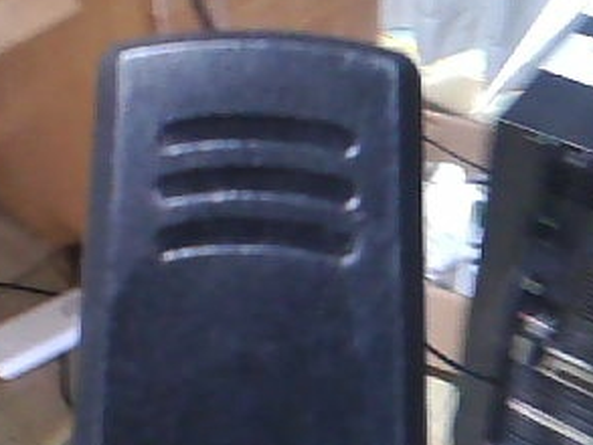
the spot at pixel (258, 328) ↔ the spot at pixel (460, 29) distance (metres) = 1.745
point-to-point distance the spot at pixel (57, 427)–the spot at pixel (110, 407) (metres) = 1.257
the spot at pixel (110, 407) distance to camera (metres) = 0.088
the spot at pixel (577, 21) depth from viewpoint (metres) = 0.965
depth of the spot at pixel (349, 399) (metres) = 0.089
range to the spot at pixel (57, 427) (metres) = 1.283
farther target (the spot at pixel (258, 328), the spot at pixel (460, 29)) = spot at pixel (460, 29)
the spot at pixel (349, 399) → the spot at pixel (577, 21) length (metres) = 0.936
